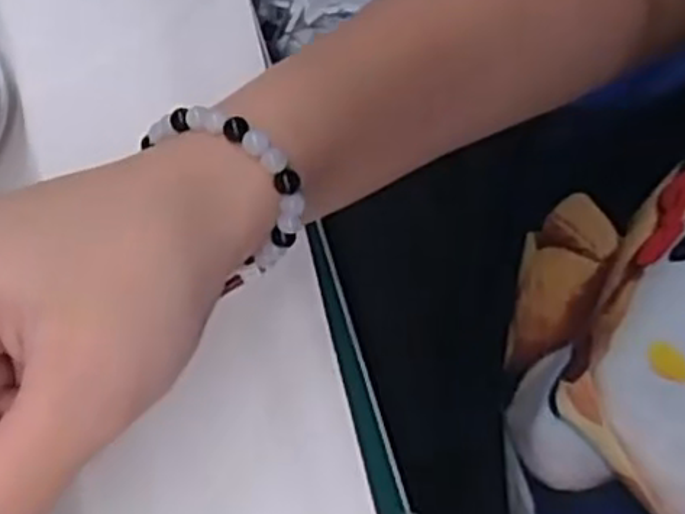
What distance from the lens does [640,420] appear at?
311mm

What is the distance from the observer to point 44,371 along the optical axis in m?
0.173

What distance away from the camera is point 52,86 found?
10.39 inches

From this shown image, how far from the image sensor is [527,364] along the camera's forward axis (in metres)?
0.378

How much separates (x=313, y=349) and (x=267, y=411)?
0.82 inches

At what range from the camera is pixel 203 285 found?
7.46 inches

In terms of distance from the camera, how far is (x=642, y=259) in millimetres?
318

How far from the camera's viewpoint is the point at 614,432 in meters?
0.317

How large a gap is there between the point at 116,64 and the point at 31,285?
0.390ft

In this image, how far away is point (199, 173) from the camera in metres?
0.192

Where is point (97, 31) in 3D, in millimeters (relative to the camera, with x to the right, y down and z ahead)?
(-77, -71, 268)

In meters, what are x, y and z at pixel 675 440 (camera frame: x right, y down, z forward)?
(0.097, 0.054, 0.309)

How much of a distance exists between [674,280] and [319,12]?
37.1 centimetres

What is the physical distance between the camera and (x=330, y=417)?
25.4cm

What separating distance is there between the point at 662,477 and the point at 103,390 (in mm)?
203

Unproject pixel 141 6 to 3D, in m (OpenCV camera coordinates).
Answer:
(-0.064, -0.079, 0.273)
